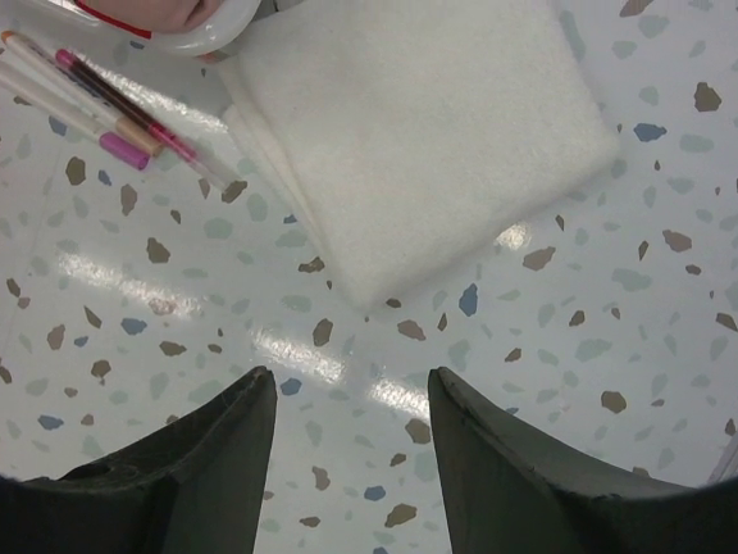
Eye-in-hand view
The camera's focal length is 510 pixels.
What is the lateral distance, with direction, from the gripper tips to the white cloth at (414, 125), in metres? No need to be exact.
Right by 0.04 metres
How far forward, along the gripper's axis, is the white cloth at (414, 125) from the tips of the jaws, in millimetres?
Approx. 194 millimetres
